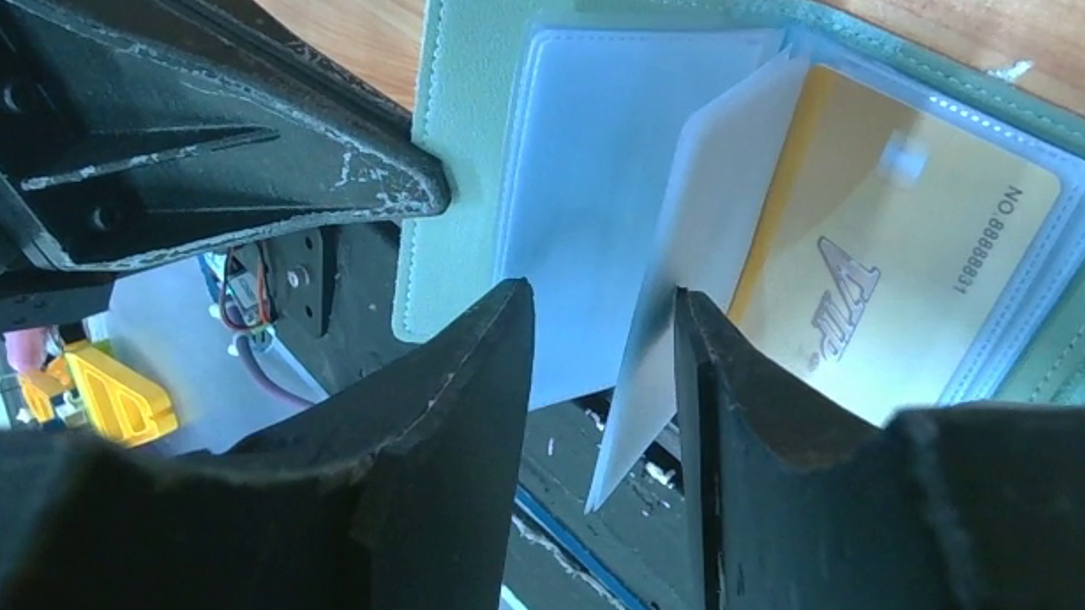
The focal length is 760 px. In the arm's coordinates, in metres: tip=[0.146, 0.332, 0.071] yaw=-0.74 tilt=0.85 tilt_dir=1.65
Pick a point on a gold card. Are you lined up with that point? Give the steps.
Gold card: at (905, 207)
Going straight down, the gripper lands at: (730, 233)
Error right in the image: about 0.040 m
Error up in the image: about 0.015 m
Image right, in the arm's axes = (cos(yaw), sin(yaw)) = (cos(-0.74), sin(-0.74)) = (0.738, -0.674)
Image up, in the arm's axes = (-sin(yaw), cos(yaw)) = (0.674, 0.738)
Move = error right * image right + error up * image up = 0.040 * (0.738, -0.674) + 0.015 * (0.674, 0.738) = (0.040, -0.016) m
New position = tip + move = (0.146, 0.332) + (0.040, -0.016) = (0.186, 0.316) m
Length of the move = sqrt(0.040^2 + (-0.016)^2) = 0.043 m
Lined up (within 0.02 m)? 0.043 >= 0.02, so no
